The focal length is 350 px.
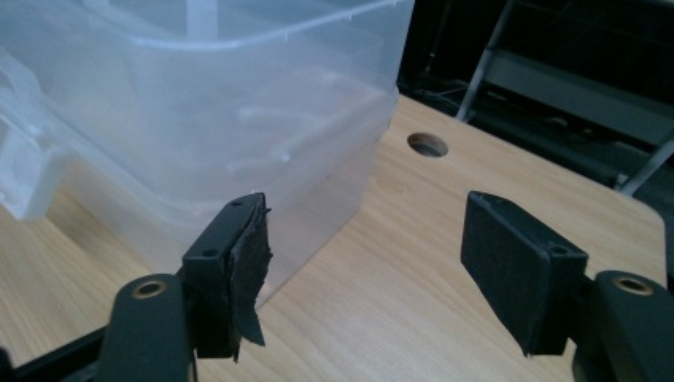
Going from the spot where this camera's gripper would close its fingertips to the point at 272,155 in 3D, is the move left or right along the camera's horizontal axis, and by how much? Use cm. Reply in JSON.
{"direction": "left", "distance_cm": 3.9}

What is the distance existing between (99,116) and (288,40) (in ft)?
0.301

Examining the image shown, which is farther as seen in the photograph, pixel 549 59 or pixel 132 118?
pixel 549 59

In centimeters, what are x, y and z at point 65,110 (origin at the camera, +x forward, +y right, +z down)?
(17.3, -13.7, -4.0)

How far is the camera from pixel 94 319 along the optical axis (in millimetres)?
216

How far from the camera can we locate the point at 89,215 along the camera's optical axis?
0.902 ft

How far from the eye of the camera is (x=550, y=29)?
60.31 inches

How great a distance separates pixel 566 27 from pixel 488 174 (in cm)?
156.1

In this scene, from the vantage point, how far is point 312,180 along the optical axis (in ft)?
0.646

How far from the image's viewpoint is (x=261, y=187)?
168 mm

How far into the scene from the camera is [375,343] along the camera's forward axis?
9.01 inches

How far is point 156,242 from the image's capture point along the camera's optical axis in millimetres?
219

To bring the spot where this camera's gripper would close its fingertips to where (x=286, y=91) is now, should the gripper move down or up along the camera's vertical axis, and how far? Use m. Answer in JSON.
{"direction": "up", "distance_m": 0.050}

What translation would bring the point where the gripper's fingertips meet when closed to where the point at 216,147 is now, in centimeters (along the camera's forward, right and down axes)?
(2.5, -5.6, -2.4)

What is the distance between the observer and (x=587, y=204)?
36.7 centimetres

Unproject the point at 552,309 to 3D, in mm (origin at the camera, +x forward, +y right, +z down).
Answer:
(69, 43, 24)

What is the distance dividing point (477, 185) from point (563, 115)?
185.4 centimetres

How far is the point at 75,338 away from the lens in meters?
0.207

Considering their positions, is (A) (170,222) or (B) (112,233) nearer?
(A) (170,222)

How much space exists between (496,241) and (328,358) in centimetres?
17.0

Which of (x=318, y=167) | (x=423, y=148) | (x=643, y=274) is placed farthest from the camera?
(x=423, y=148)

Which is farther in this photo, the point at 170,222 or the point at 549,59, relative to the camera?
the point at 549,59

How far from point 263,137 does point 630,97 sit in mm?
1706

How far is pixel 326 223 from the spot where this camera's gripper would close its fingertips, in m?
0.161

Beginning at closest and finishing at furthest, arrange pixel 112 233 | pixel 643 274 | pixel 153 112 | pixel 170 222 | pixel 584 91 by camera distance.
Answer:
pixel 153 112
pixel 170 222
pixel 112 233
pixel 643 274
pixel 584 91

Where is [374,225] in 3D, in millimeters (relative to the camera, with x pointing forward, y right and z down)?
(305, 33, 30)

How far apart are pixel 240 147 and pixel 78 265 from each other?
0.606ft
